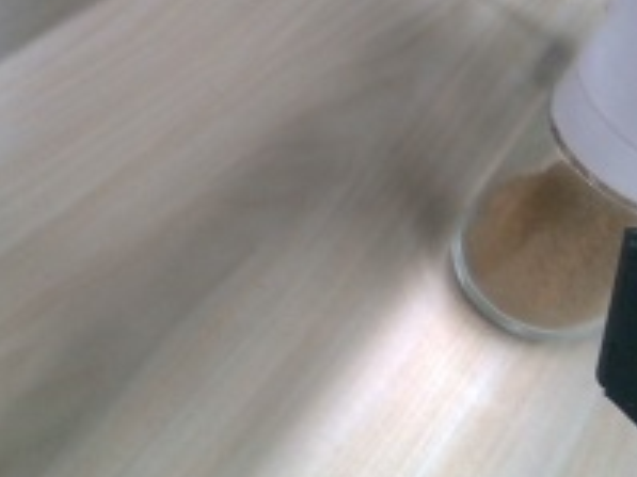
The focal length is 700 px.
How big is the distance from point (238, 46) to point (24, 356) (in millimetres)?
164

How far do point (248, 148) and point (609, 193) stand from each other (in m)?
0.13

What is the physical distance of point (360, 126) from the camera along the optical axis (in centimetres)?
28.6

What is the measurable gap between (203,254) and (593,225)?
116 mm

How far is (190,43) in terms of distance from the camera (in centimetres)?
28.9

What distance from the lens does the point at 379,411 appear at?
21.7 cm

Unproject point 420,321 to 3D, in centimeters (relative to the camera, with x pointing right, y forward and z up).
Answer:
(3.3, 24.0, -2.7)

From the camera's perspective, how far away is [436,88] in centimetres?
31.1

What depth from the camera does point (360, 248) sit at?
0.25m

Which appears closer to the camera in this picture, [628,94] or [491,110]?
[628,94]

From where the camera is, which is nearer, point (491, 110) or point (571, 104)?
point (571, 104)

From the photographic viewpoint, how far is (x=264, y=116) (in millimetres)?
275

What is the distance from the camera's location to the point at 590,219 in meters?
0.20

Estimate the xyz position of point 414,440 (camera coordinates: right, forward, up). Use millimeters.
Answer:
(27, 216, -60)

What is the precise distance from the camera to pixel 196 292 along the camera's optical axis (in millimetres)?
221

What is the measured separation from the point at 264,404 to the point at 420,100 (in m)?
0.16

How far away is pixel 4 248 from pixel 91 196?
0.04m

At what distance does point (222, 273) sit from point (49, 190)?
67 mm

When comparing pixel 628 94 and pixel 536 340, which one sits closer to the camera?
pixel 628 94

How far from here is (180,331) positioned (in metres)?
0.21

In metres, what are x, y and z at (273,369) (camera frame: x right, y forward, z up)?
(-0.014, 0.214, -0.040)
